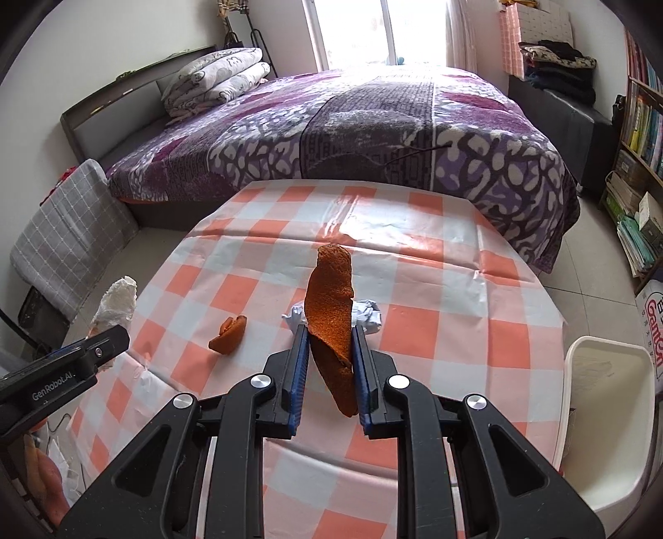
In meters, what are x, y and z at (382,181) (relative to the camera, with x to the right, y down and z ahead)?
(0.094, -0.165, 0.446)

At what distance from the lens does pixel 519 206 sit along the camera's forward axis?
0.344m

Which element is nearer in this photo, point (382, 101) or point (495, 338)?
point (495, 338)

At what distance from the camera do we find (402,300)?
0.894ft

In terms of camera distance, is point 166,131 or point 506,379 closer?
point 506,379

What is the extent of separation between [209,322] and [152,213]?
3.229ft

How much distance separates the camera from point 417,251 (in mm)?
310

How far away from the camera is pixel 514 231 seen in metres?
0.373

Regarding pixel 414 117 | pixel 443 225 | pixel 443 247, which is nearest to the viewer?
pixel 443 247

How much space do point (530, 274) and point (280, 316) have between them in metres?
0.334

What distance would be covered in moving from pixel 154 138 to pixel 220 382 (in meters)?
1.607

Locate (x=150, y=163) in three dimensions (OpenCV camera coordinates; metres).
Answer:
(-0.669, -0.394, 0.708)

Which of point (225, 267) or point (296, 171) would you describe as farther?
point (296, 171)

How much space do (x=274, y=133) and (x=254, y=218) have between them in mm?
235

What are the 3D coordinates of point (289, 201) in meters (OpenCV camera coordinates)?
(-0.074, -0.120, 0.431)

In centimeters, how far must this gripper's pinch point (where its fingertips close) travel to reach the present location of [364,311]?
10.4

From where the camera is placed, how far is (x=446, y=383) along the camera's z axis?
0.207 meters

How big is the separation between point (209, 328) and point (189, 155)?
571mm

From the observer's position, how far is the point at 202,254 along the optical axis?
38.4 cm

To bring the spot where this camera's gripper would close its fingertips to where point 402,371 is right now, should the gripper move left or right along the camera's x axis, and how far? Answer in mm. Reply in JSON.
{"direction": "right", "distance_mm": 67}

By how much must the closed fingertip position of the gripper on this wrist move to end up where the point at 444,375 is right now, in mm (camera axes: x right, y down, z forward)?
(106, 63, 83)

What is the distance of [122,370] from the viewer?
26.2cm

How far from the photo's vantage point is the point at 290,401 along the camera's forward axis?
0.071 meters

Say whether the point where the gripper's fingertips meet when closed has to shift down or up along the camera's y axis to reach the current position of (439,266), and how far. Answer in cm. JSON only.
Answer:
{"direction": "up", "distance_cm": 4.2}

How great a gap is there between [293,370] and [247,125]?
27.07 inches

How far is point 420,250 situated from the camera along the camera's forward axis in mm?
311

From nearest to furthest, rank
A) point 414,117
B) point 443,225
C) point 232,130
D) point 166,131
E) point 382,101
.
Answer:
point 443,225 → point 414,117 → point 382,101 → point 232,130 → point 166,131
